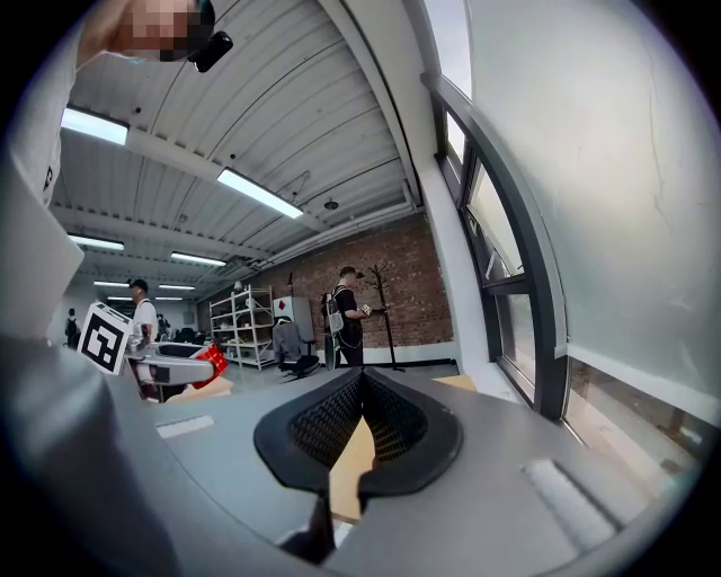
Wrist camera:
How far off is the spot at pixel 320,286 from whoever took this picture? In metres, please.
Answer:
3.52 m.
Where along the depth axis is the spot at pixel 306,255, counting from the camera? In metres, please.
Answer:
3.73 m.
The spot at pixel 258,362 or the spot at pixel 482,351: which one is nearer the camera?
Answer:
The spot at pixel 482,351.
